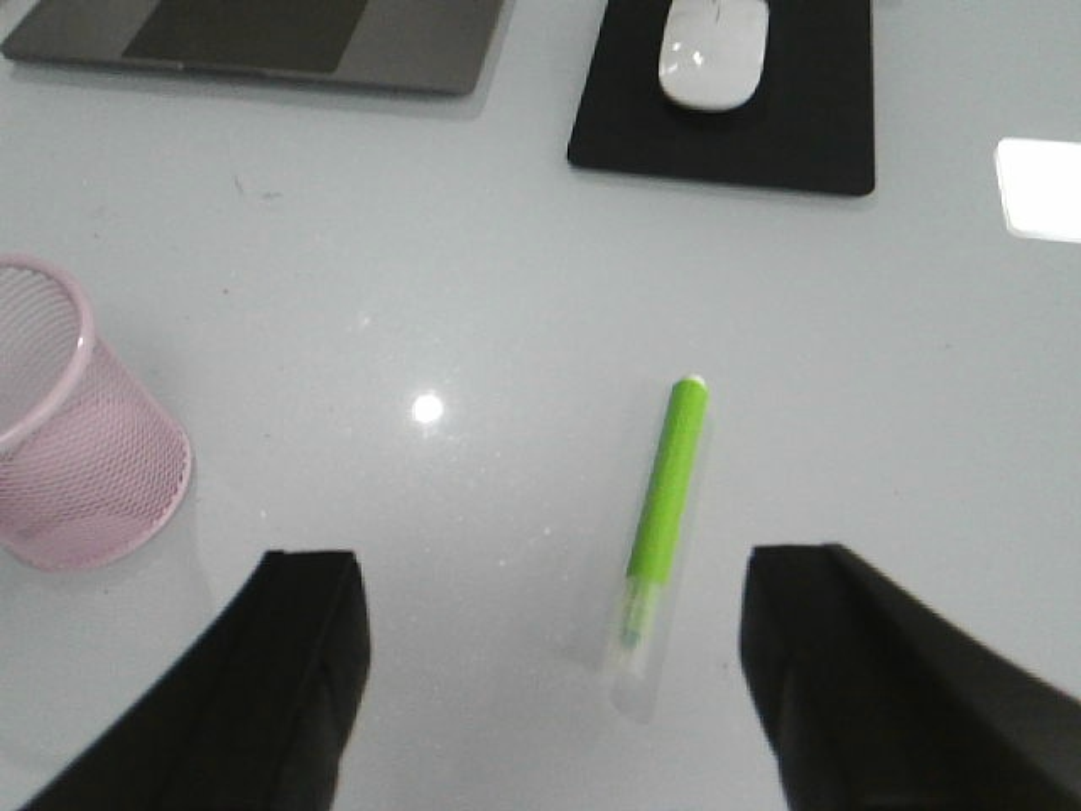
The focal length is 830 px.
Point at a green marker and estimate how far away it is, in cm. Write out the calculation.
Pixel: (662, 511)
Edges: (628, 651), (697, 377)
Size in pixels = sqrt((697 - 628)**2 + (651 - 377)**2) = 283 px
True size ~ 11.8 cm
Depth = focal length * true size / size in pixels = 830 * 11.8 / 283 = 34.6 cm
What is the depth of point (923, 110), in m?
0.467
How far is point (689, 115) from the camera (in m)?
0.470
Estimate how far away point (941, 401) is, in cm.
36.7
